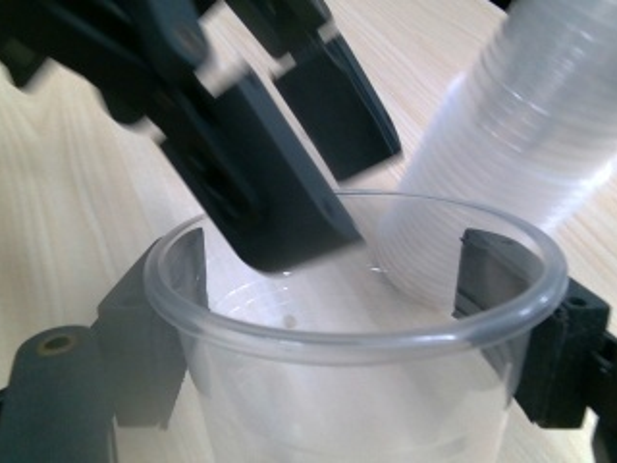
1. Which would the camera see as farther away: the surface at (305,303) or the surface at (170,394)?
The surface at (305,303).
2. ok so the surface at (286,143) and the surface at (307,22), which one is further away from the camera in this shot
The surface at (307,22).
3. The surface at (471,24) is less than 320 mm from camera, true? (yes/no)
No.
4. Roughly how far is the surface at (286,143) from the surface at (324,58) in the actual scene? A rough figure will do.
43 mm.
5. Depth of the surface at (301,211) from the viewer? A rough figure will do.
78 mm.
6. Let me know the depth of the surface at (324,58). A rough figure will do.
109 mm.
